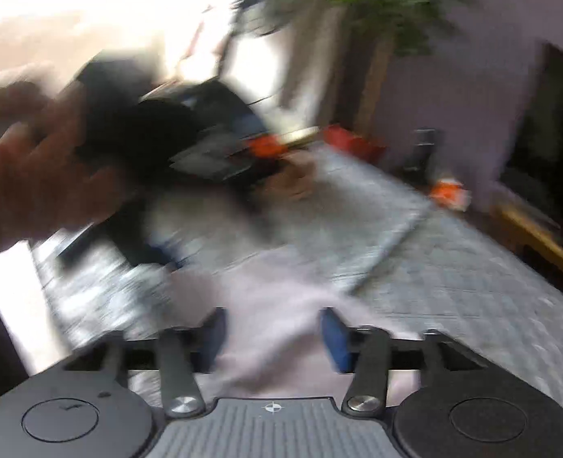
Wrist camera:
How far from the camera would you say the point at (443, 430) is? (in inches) 1.7 in
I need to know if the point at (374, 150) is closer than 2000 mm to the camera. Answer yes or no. yes
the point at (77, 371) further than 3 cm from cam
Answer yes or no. yes
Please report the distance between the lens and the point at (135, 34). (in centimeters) 180.2 cm
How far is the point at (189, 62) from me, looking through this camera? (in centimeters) 156.2 cm
